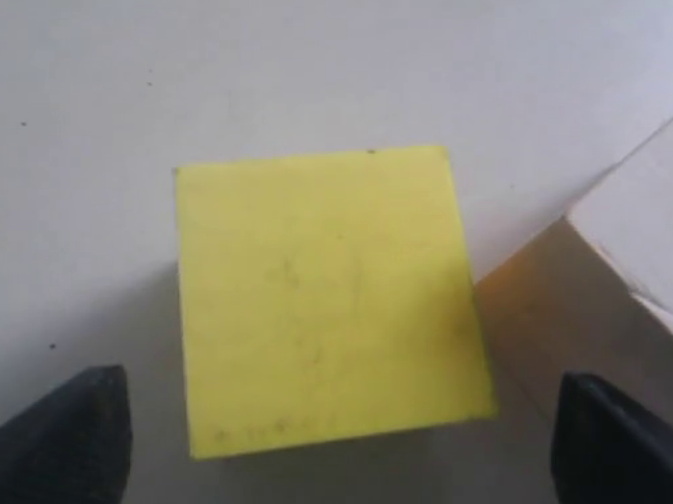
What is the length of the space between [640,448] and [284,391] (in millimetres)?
63

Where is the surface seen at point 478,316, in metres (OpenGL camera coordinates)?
(0.029, -0.013, -0.135)

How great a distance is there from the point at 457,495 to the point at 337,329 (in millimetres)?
80

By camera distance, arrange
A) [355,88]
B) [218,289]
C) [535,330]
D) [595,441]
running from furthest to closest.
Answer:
[355,88] → [535,330] → [218,289] → [595,441]

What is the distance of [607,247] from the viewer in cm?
12.2

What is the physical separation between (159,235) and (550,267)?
0.372 feet

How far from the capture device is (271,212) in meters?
0.136

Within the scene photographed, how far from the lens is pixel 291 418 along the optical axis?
125 mm

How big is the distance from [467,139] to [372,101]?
0.034 meters

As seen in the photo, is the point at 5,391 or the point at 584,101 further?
the point at 584,101

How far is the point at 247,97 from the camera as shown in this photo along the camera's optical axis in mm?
212

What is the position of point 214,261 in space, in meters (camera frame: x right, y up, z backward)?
(-0.025, -0.002, -0.132)

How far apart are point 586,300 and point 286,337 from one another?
0.063m

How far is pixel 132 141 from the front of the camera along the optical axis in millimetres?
204

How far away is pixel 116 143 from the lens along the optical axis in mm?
203

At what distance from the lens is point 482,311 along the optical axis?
0.600ft

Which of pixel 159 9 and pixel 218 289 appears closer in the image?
pixel 218 289

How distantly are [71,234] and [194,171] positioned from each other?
7.4 centimetres

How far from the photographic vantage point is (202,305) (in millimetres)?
130

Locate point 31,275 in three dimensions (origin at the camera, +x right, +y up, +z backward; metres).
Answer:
(-0.087, -0.007, -0.189)

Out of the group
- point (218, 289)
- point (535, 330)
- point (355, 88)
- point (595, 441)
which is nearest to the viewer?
point (595, 441)

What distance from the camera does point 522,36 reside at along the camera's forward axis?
0.753ft

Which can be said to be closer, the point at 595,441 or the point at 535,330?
the point at 595,441
